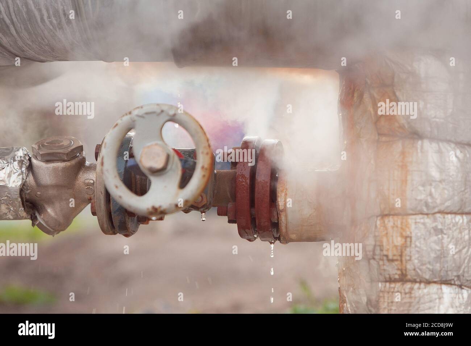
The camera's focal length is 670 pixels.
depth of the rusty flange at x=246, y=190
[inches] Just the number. 32
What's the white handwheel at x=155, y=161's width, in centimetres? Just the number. 12
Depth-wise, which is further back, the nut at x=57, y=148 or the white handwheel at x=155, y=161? nut
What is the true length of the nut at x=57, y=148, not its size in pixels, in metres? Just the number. 0.06
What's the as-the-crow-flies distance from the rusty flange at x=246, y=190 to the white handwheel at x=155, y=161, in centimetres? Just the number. 15
